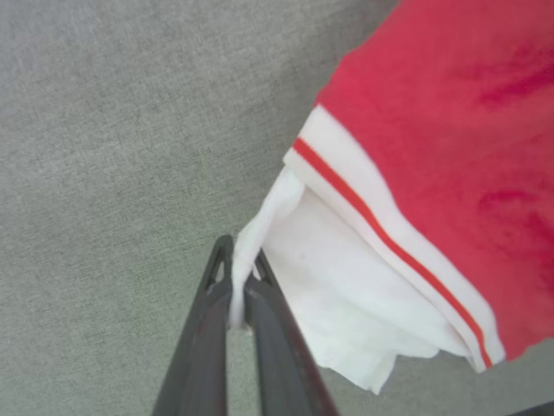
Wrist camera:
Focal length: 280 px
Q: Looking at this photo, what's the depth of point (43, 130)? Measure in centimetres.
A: Depth: 13.5cm.
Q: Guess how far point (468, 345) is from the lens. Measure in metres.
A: Close to 0.145m.
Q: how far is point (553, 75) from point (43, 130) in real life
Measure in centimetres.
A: Just about 23.9cm.
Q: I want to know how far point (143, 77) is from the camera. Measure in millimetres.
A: Depth: 130mm.
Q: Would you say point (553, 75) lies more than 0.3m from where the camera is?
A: No
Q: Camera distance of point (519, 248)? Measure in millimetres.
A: That's 139mm.
